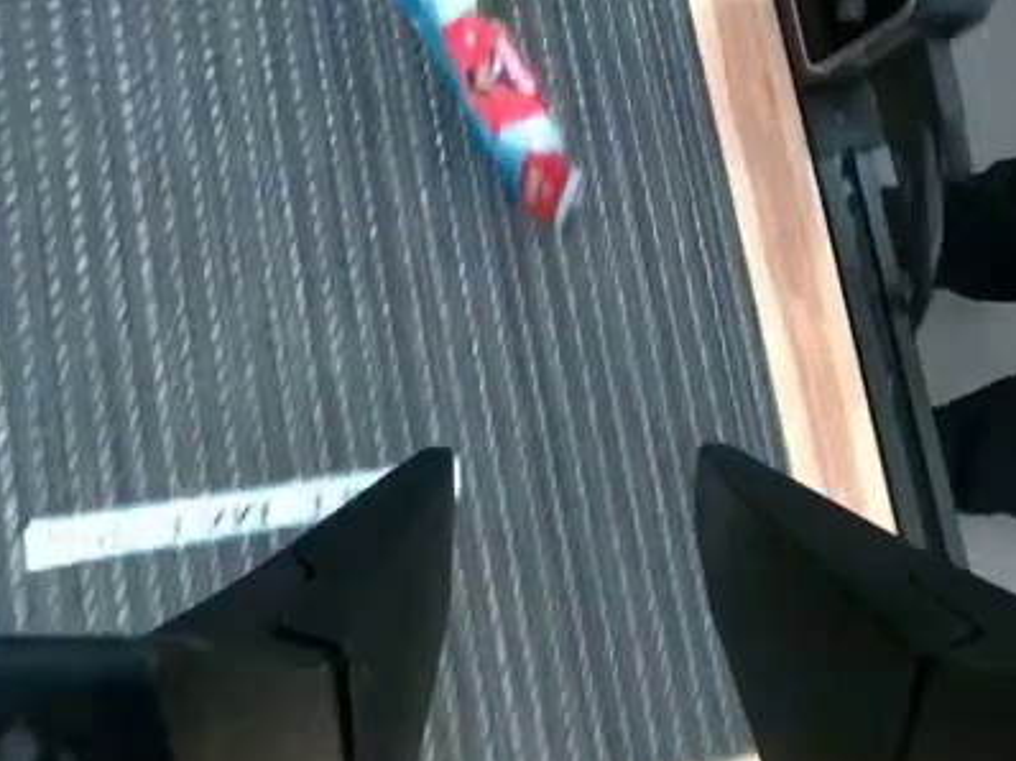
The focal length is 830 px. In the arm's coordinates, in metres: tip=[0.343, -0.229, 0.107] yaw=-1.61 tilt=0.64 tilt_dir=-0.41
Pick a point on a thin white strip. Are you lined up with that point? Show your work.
Thin white strip: pixel (208, 524)
Where the gripper would land if it went straight down: (434, 515)
Gap right in the image ≈ -0.057 m
Gap up in the image ≈ -0.003 m
Image right, in the arm's axes = (cos(yaw), sin(yaw)) = (cos(-1.61), sin(-1.61)) = (-0.039, -0.999)
Image up, in the arm's axes = (-sin(yaw), cos(yaw)) = (0.999, -0.039)
Move = gap right × image right + gap up × image up = -0.057 × (-0.039, -0.999) + (-0.003) × (0.999, -0.039) = (-0.001, 0.057) m
Target = tip + move = (0.343, -0.229) + (-0.001, 0.057) = (0.342, -0.172) m
Distance to move = √((-0.001)² + 0.057²) = 0.057 m
Lined up (within 0.02 m)? 0.057 ≥ 0.02, so no
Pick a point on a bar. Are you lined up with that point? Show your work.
Bar: pixel (481, 52)
Where the gripper would land if it went straight down: (434, 515)
Gap right in the image ≈ 0.004 m
Gap up in the image ≈ 0.113 m
Image right, in the arm's axes = (cos(yaw), sin(yaw)) = (cos(-1.61), sin(-1.61)) = (-0.039, -0.999)
Image up, in the arm's axes = (-sin(yaw), cos(yaw)) = (0.999, -0.039)
Move = gap right × image right + gap up × image up = 0.004 × (-0.039, -0.999) + 0.113 × (0.999, -0.039) = (0.113, -0.008) m
Target = tip + move = (0.343, -0.229) + (0.113, -0.008) = (0.456, -0.237) m
Distance to move = √(0.113² + (-0.008)²) = 0.113 m
Lined up (within 0.02 m)? 0.113 ≥ 0.02, so no
